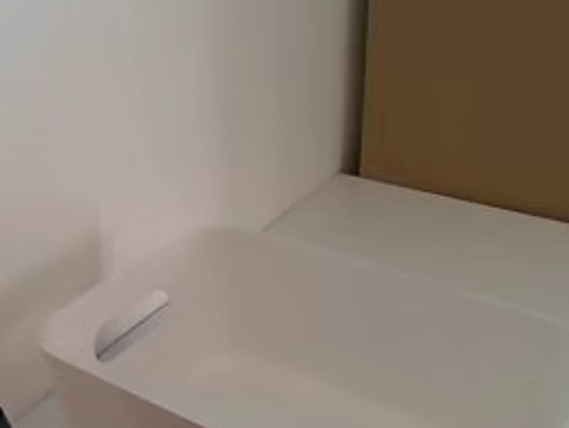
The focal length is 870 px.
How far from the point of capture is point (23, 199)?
58.7 cm

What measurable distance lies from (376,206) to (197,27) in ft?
1.019

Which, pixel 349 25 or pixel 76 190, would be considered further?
pixel 349 25

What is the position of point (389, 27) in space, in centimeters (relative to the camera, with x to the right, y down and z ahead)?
(10.5, -18.9, 92.9)

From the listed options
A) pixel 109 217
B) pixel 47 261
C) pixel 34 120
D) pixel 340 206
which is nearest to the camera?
pixel 34 120

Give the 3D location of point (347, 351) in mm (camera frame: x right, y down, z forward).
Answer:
(44, 99, 624)

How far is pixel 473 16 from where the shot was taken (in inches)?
34.81

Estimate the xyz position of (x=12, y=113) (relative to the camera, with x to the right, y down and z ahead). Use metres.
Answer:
(-0.178, -0.066, 0.562)

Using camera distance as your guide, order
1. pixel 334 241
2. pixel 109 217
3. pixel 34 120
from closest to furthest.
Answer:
pixel 34 120 → pixel 109 217 → pixel 334 241

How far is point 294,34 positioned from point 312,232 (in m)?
0.194

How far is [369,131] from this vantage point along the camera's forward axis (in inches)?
38.50

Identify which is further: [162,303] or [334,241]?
[334,241]

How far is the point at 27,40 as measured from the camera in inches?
22.08

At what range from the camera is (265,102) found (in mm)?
842

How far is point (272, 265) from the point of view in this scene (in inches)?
24.94

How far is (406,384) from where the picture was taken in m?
0.607

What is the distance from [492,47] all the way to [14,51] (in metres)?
0.502

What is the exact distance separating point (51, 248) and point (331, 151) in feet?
1.448

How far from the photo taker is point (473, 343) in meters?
0.569

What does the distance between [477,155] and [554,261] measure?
14.7 cm

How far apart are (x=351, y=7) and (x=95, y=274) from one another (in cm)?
44.1

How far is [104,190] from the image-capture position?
2.171 ft

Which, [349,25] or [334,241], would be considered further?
[349,25]
